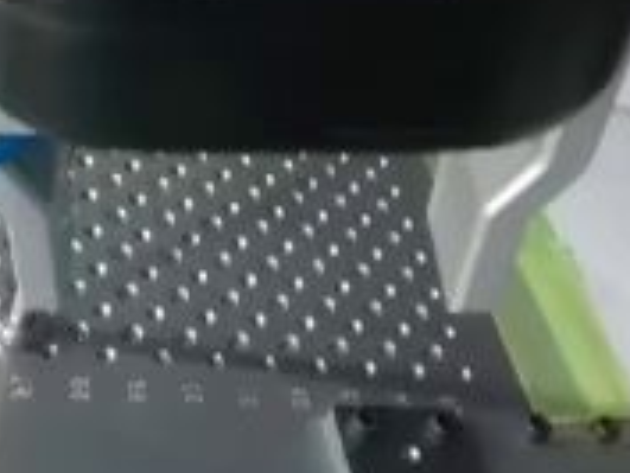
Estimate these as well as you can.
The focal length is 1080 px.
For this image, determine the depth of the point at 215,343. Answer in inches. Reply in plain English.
15.4 inches from the camera.
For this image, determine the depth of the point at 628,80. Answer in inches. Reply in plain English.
25.4 inches from the camera.
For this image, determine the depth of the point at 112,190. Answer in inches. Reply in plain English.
16.9 inches from the camera.
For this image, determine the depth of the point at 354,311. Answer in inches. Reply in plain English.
16.9 inches from the camera.
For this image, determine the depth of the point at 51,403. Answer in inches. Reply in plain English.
13.7 inches from the camera.
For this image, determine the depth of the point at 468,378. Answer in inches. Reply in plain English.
16.7 inches from the camera.
